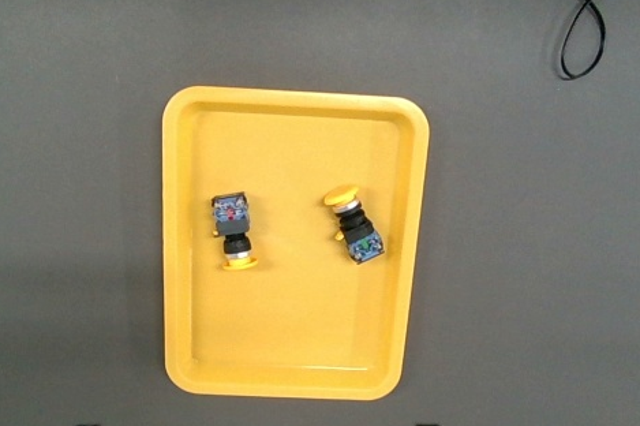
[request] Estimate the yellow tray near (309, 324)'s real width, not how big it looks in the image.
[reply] Something like 26.2 centimeters.
